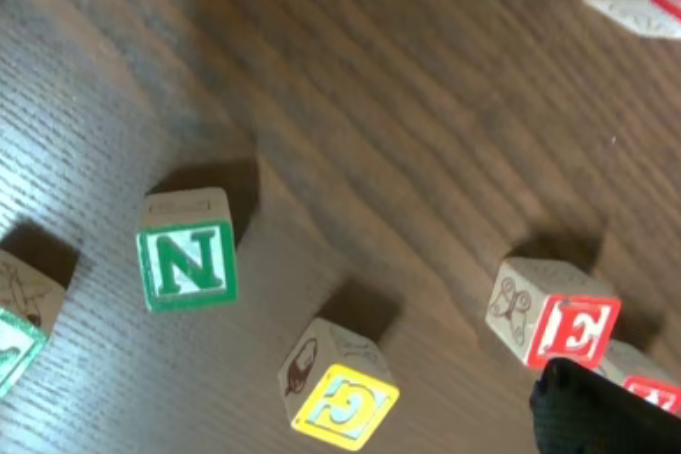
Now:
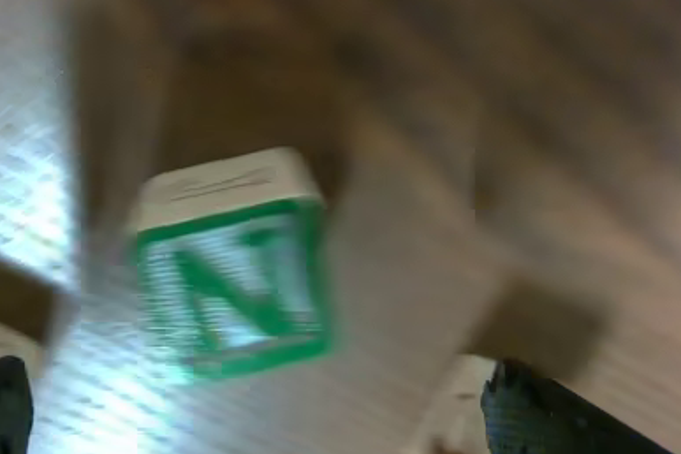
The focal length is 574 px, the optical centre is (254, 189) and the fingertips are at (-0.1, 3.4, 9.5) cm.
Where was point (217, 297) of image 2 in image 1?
[176, 267]
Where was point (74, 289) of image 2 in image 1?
[89, 255]
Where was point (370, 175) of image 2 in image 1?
[269, 210]
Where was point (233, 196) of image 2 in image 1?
[192, 214]
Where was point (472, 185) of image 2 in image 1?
[326, 220]
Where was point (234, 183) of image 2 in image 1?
[193, 207]
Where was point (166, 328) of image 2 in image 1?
[145, 281]
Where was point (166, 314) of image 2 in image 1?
[147, 274]
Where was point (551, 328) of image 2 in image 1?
[369, 308]
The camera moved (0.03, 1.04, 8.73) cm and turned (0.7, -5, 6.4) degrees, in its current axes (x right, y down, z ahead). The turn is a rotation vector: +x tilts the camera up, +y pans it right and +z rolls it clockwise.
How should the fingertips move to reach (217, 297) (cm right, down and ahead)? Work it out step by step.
In image 1: (176, 267)
Lens distortion: small
With the camera's turn undone = (176, 267) rotated by (-0.7, 5, -6.4) degrees = (236, 279)
Shift in x = 236 - 217 = 19 px
Pixels from centre = 236 - 254 = -18 px
Depth = (focal length · move right - pixels from centre · move ahead) / shift = (574 · 0.03 - (-18) · 8.73) / 19 = (17.22 - (-157.14)) / 19 = 174.36 / 19 = 9.2 cm
Right of the camera = (x - centre x) · depth / focal length = (217 - 254) · 9.2 / 574 = -0.6 cm
Down from the camera = (y - centre y) · depth / focal length = (297 - 189) · 9.2 / 574 = 1.7 cm
From the fingertips = (right, down, depth) - fingertips = (-0.6, 1.7, 9.2) - (-0.1, 3.4, 9.5) = (-0.5, -1.7, -0.3) cm
Between the fingers? maybe
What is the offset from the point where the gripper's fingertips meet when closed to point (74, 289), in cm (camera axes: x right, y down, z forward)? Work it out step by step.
In image 1: (89, 255)
Lens distortion: small
With the camera's turn undone = (89, 255) rotated by (-0.7, 5, -6.4) degrees = (150, 276)
Shift in x = 150 - 74 = 76 px
Pixels from centre = 150 - 254 = -104 px
Depth = (focal length · move right - pixels from centre · move ahead) / shift = (574 · 0.03 - (-104) · 8.73) / 76 = (17.22 - (-907.92)) / 76 = 925.14 / 76 = 12.2 cm
Right of the camera = (x - centre x) · depth / focal length = (74 - 254) · 12.2 / 574 = -3.8 cm
Down from the camera = (y - centre y) · depth / focal length = (289 - 189) · 12.2 / 574 = 2.1 cm
From the fingertips = (right, down, depth) - fingertips = (-3.8, 2.1, 12.2) - (-0.1, 3.4, 9.5) = (-3.7, -1.3, 2.7) cm
Between the fingers? no
